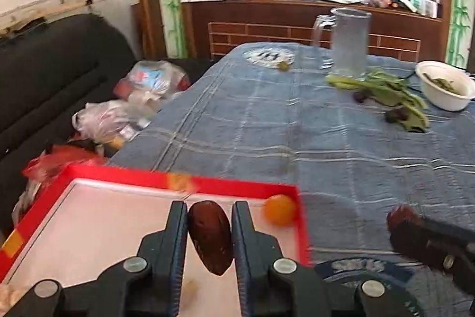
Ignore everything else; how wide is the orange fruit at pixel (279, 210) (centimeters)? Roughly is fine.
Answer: 3cm
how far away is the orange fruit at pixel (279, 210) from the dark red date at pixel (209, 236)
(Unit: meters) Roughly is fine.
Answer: 0.16m
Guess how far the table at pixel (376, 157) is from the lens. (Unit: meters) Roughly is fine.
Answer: 0.34m
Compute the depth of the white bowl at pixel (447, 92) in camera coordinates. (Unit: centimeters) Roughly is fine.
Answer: 38cm
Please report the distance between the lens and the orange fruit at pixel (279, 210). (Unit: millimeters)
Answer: 256mm
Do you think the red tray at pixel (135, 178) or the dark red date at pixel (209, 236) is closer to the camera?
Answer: the dark red date
